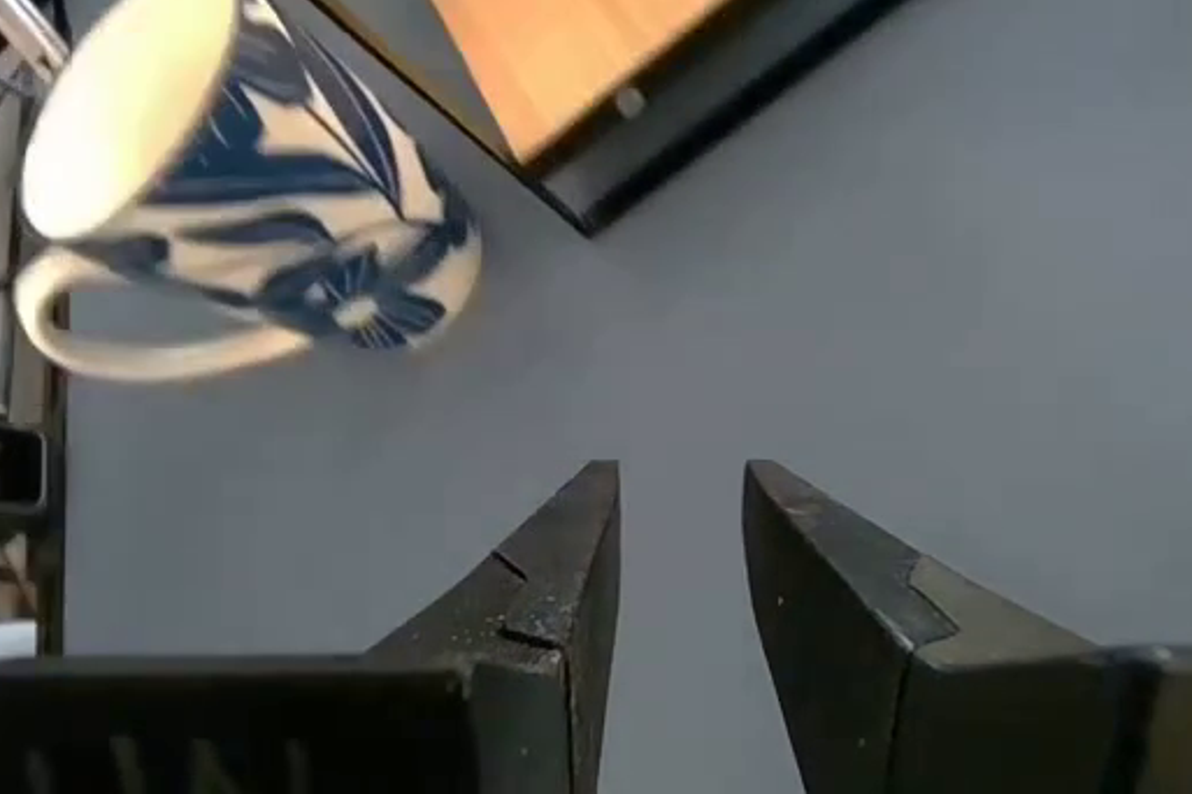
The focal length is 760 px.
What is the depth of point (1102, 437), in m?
0.170
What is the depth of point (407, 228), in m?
0.235
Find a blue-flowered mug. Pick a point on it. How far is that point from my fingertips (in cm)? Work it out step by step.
Where the fingertips would meet: at (700, 500), depth ≈ 10.9 cm
Blue-flowered mug: at (228, 182), depth ≈ 18.6 cm
Ahead = object depth - fingertip depth = 18.6 - 10.9 = 7.7 cm
Right of the fingertips ≈ -10.9 cm
Down from the fingertips ≈ -6.5 cm
Distance = √(ahead² + right² + down²) = √(7.7² + (-10.9)² + (-6.5)²) = 14.8 cm
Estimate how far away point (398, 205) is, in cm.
23.0
